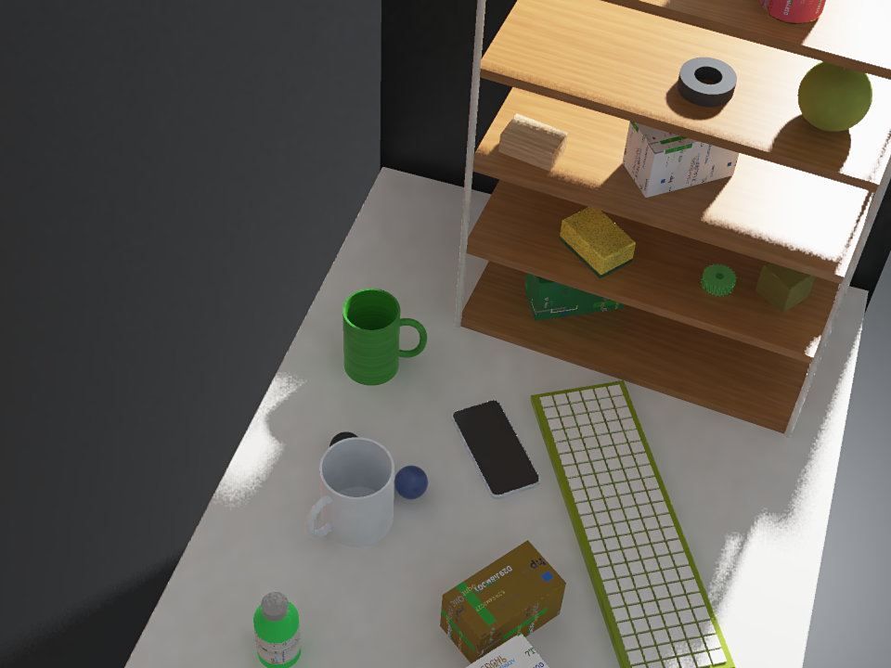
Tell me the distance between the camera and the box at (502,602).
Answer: ~5.3 feet
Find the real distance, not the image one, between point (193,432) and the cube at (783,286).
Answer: ~4.6 feet
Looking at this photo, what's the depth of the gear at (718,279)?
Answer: ~6.0 feet
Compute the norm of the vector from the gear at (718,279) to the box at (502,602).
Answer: ~1.7 feet
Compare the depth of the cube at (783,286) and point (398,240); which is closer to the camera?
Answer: the cube at (783,286)
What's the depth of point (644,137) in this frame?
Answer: ~5.5 feet
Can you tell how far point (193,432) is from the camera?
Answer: ~9.2 feet
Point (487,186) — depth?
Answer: ~7.1 feet
